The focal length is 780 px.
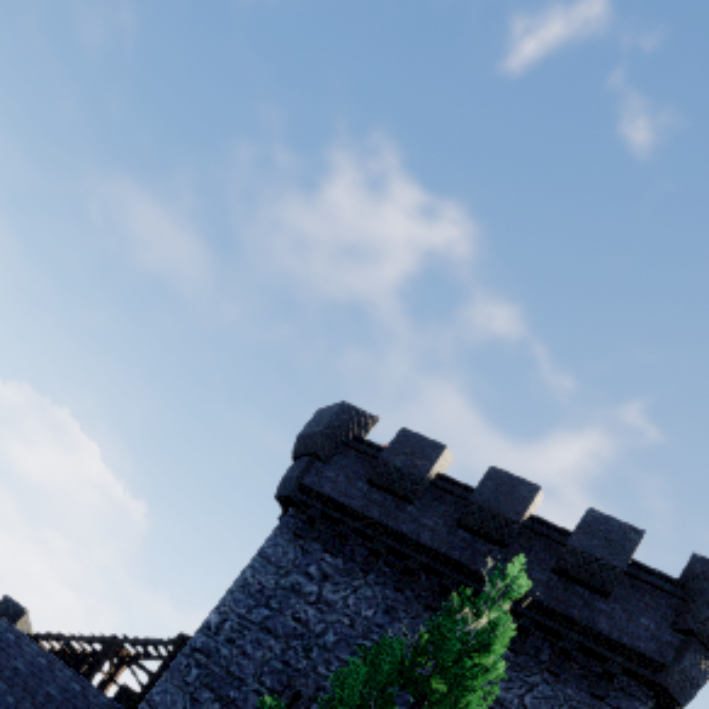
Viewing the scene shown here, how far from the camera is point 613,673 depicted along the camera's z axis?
17784mm

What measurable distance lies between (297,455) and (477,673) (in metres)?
12.7

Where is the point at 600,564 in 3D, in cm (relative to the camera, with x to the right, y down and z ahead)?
(564, 505, 1897)

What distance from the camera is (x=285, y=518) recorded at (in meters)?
21.3

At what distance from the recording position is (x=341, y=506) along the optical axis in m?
20.8

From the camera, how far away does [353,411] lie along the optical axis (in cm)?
2266

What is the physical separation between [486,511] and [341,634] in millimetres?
4767

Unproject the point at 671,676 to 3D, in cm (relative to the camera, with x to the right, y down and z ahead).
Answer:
(682, 712, 1750)

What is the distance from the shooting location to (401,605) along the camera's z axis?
19336 millimetres

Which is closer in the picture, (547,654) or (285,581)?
(547,654)

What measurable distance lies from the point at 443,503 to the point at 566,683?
17.3ft

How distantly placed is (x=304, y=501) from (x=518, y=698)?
7253 millimetres

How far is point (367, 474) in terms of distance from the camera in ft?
70.5

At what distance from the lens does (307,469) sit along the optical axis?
71.0 feet

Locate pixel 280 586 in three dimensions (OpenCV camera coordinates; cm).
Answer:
(-189, 613, 1977)

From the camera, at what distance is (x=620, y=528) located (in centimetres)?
1955

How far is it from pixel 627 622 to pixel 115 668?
15.5 meters

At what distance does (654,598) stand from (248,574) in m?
9.65

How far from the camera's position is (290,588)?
776 inches
